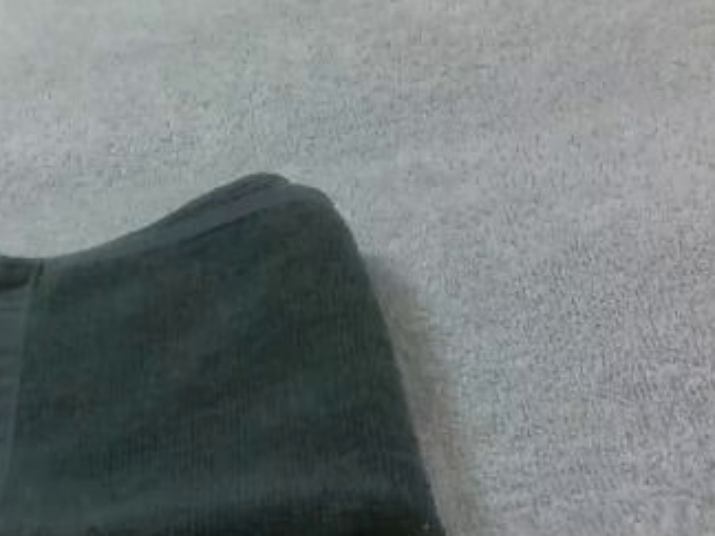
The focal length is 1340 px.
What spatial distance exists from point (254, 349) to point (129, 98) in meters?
0.17

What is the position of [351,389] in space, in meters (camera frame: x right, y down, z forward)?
(-0.001, 0.033, 0.363)

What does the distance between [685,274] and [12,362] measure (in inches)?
8.15

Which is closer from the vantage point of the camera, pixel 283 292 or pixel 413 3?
pixel 283 292

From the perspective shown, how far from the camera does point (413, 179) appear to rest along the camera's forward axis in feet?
1.53

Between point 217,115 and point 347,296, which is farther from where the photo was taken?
point 217,115

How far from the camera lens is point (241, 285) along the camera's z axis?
390mm

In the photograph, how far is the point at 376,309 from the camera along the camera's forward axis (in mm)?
387

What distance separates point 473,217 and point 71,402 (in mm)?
153

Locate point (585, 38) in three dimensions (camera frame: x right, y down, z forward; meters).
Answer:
(0.086, -0.086, 0.513)

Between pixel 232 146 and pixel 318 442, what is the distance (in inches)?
6.48

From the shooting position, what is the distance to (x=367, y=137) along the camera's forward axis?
1.586 feet

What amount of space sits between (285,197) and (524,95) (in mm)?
120

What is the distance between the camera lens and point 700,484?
0.37 meters

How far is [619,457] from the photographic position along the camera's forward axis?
376mm

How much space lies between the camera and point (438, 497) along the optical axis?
1.221 ft

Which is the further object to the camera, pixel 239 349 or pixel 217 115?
pixel 217 115

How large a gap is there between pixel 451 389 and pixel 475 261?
54 mm

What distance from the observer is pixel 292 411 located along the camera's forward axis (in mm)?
357

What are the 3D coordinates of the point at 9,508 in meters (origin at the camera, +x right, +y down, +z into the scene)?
(-0.089, 0.062, 0.343)

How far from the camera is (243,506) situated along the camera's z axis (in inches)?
13.27
